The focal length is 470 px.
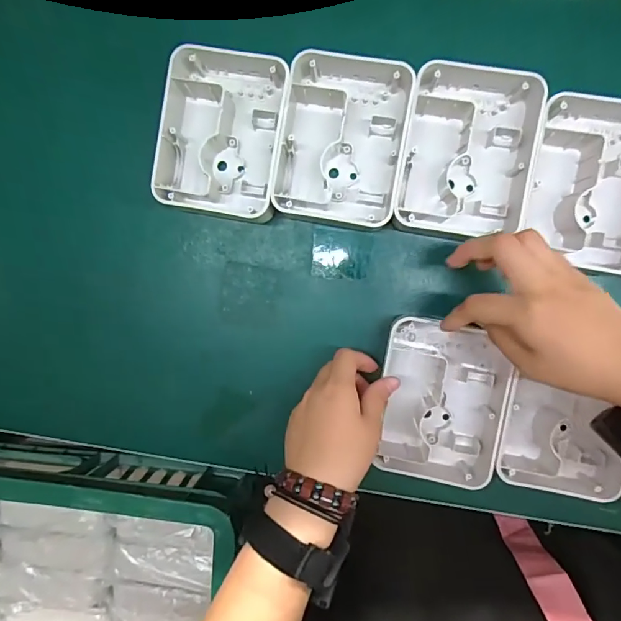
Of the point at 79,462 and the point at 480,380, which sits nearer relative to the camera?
the point at 480,380

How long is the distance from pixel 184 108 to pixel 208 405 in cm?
26.4

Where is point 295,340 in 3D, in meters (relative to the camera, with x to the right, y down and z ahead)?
(-0.013, 0.027, 0.423)

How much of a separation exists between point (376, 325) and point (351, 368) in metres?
0.076

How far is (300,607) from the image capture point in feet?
0.971

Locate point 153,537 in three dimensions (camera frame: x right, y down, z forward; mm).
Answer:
(-161, 234, 481)

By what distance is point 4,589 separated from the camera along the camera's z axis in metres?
0.518

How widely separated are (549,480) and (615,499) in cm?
4.7

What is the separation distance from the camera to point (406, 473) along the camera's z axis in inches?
14.98

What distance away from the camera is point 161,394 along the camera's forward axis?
448 millimetres

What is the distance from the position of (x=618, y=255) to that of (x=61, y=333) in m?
0.505

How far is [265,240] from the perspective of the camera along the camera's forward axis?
42.1 cm

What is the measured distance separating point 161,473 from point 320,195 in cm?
30.3

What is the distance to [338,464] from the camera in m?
0.314

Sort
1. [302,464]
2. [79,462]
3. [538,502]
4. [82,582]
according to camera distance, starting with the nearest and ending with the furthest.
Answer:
[302,464] < [538,502] < [79,462] < [82,582]

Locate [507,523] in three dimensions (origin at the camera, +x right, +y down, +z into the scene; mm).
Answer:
(194, 209, 459)

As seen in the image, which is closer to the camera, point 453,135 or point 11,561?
point 453,135

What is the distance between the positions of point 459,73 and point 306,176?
14.8cm

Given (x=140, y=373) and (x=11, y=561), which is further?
(x=11, y=561)

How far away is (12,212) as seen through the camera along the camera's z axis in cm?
44.5

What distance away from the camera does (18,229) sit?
445 millimetres

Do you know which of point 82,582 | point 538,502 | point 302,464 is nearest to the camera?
point 302,464

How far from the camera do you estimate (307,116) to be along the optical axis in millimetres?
400
